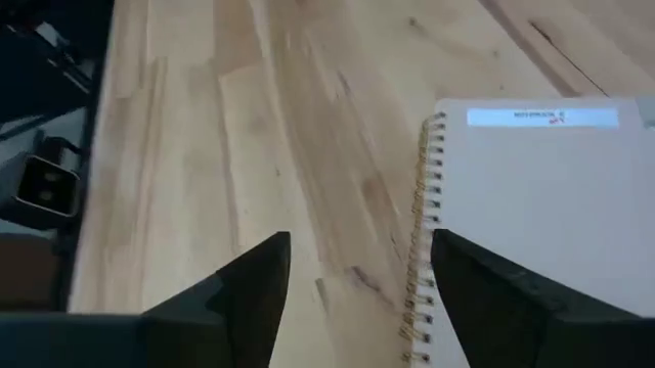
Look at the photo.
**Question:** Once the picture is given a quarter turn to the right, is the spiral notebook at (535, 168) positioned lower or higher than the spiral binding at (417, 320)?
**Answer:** Lower

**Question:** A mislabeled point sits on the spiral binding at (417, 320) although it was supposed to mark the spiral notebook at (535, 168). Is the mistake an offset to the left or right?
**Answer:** Left

